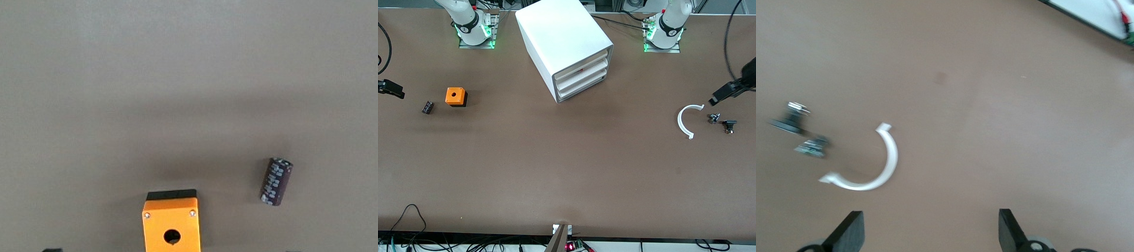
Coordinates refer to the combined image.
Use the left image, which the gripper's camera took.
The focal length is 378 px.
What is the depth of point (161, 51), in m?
0.500
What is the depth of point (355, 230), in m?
0.571
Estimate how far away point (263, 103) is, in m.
0.521
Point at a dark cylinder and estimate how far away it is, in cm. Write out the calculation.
Location: (275, 180)
Edges: (267, 204), (283, 158)
Size in pixels = √((283 − 267)² + (204 − 158)²) = 49 px
True size ≈ 6.8 cm
Distance = focal length × true size / size in pixels = 378 × 6.8 / 49 = 52.5 cm
